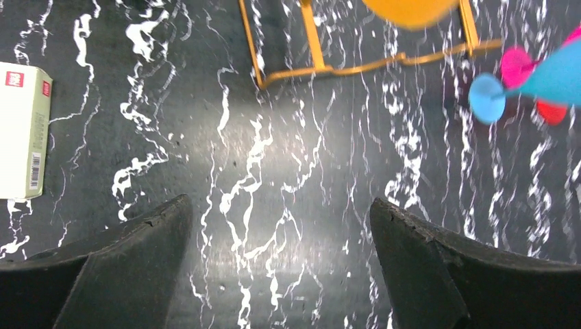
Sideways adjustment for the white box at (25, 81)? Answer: 21.5 cm to the left.
